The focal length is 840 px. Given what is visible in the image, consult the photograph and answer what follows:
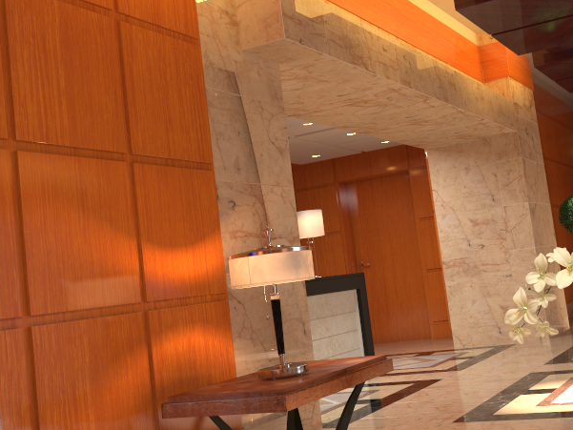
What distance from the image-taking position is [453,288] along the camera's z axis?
37.5ft

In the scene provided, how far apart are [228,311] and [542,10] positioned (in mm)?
4307

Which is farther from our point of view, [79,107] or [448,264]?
[448,264]

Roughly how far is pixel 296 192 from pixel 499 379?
7.03m

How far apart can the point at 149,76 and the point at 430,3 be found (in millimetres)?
5748

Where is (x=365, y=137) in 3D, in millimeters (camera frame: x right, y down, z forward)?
(1065, -1039, 11293)

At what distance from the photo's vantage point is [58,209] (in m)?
4.11

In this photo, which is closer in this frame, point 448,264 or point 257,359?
point 257,359

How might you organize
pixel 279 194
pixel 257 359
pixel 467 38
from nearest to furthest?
1. pixel 257 359
2. pixel 279 194
3. pixel 467 38

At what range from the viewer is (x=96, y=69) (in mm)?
4480

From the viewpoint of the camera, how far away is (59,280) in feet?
13.3

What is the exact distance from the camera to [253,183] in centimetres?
575

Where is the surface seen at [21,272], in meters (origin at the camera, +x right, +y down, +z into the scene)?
(-1.18, 0.25, 3.89)

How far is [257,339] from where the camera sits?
5.52m

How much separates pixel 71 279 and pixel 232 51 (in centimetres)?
226

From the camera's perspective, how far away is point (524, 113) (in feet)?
37.9

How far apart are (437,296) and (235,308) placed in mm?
8032

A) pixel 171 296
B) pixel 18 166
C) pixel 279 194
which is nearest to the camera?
pixel 18 166

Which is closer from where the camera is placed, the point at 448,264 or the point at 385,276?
the point at 448,264

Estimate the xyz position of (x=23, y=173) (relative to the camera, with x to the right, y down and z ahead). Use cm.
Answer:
(-120, -19, 395)

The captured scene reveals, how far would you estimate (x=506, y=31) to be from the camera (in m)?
8.13

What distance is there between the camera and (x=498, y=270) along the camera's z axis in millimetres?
11117

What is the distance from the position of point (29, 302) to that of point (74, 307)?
0.28m
